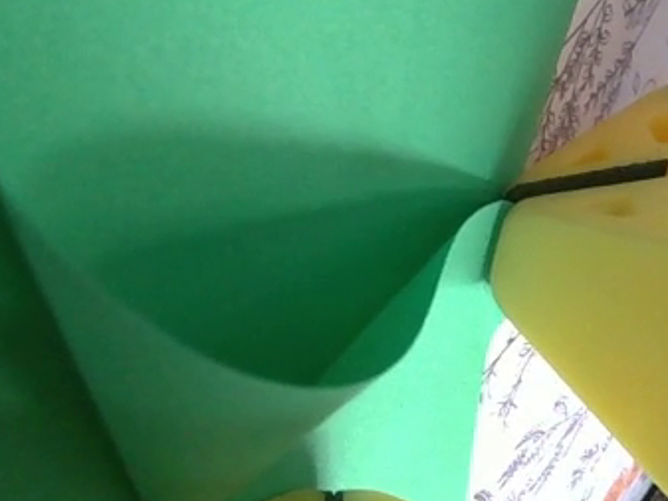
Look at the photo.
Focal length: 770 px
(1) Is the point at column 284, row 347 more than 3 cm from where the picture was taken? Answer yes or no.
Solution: Yes
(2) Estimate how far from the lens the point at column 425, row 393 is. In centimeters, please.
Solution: ~10.7 cm
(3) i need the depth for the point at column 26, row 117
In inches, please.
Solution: ~1.9 in
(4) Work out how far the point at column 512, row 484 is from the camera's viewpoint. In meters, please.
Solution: ~0.175 m
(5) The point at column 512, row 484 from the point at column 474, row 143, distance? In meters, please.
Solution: ~0.106 m
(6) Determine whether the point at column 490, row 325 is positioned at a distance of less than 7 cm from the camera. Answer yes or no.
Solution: No
